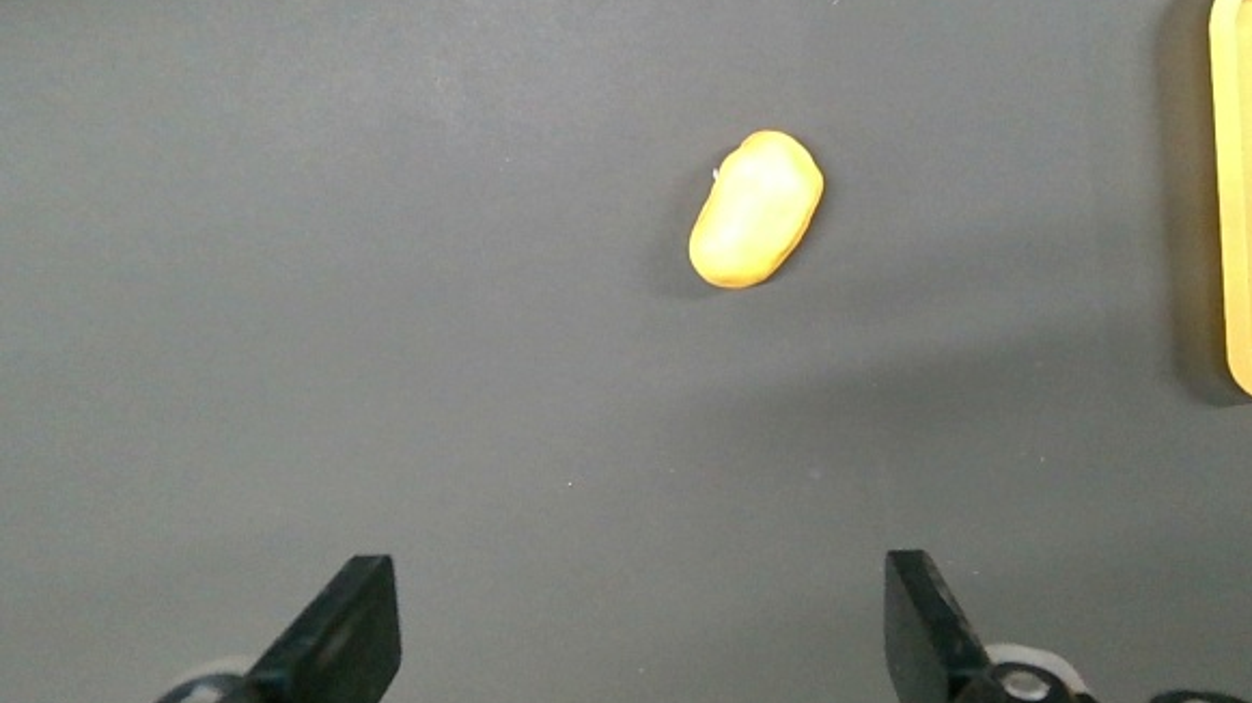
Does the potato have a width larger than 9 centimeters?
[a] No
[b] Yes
a
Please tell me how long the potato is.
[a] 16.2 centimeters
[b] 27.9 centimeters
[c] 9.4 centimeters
c
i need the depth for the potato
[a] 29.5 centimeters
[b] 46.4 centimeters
b
